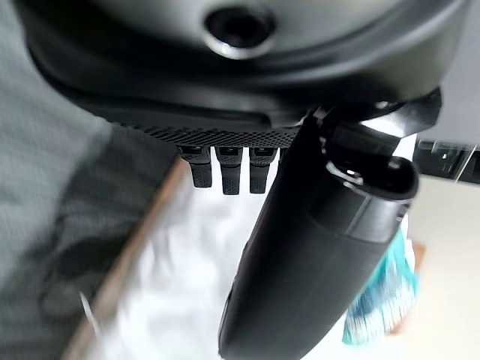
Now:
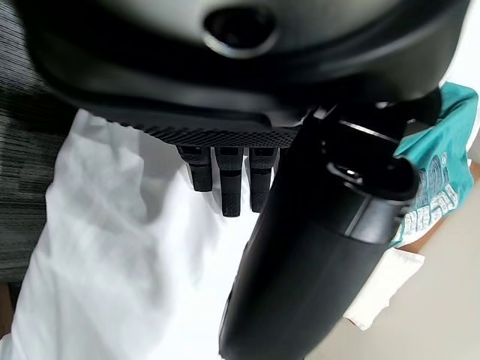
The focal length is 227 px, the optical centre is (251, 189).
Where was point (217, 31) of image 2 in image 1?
on the gripper
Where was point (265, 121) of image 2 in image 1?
on the gripper
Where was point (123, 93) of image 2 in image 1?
on the gripper
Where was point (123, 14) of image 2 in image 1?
on the gripper
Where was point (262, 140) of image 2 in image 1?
on the gripper
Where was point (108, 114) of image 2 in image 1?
on the gripper
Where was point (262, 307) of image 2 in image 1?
on the gripper
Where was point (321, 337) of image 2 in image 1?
on the gripper
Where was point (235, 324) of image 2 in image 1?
on the gripper
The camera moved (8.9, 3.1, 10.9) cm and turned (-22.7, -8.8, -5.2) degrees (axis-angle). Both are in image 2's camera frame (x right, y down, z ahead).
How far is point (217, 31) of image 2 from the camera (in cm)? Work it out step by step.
Match in image 1: it moves with the camera, so can't triangulate
Estimated depth ≈ 4.2 cm
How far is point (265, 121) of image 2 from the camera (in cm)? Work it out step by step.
Match in image 1: it moves with the camera, so can't triangulate
Estimated depth ≈ 6.2 cm
